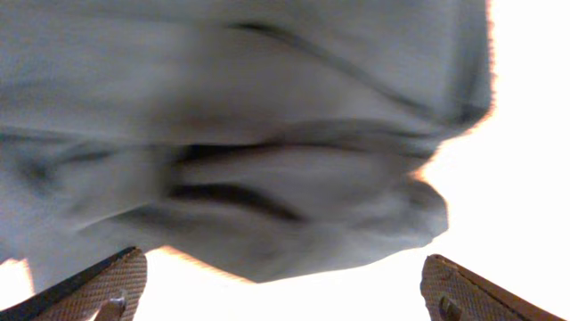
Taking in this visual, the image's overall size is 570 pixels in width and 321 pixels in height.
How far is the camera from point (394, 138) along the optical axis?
7.48 inches

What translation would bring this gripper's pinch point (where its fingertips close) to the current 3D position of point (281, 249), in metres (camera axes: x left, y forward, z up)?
(0.003, 0.125, -0.033)

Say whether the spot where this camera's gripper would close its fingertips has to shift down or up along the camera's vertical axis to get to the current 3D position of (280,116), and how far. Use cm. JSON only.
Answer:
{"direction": "up", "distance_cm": 6.1}

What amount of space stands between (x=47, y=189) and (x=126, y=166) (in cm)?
6.0

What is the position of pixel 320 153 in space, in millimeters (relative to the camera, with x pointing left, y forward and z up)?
(-22, 189, 5)

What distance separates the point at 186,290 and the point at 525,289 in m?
0.29

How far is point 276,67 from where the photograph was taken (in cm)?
16.9

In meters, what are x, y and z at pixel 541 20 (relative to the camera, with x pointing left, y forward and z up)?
(-0.146, 0.164, 0.081)

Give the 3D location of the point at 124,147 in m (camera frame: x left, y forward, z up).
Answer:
(0.108, 0.192, 0.009)

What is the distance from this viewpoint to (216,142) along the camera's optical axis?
0.606 feet

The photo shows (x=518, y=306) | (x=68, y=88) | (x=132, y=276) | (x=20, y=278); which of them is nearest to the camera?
(x=518, y=306)

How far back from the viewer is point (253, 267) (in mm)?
223

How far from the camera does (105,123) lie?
17.9cm

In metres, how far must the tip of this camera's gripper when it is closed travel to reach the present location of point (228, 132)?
0.11

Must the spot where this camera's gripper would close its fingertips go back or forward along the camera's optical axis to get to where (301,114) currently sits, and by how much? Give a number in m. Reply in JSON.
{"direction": "forward", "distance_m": 0.082}

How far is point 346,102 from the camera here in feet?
0.57

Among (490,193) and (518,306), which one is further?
(490,193)

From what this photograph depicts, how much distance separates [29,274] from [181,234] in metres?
0.14

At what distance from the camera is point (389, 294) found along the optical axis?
248 millimetres

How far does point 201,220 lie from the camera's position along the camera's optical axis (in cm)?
20.9

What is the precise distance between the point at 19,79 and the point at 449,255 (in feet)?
1.05

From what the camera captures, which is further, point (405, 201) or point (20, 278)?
point (20, 278)

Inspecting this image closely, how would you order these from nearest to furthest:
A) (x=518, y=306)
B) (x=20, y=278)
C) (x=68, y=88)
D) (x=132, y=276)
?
(x=518, y=306), (x=132, y=276), (x=68, y=88), (x=20, y=278)

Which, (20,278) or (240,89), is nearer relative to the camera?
(240,89)

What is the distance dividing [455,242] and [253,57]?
0.20 metres

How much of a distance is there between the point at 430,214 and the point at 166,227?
19.3 centimetres

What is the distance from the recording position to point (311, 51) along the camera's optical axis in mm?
167
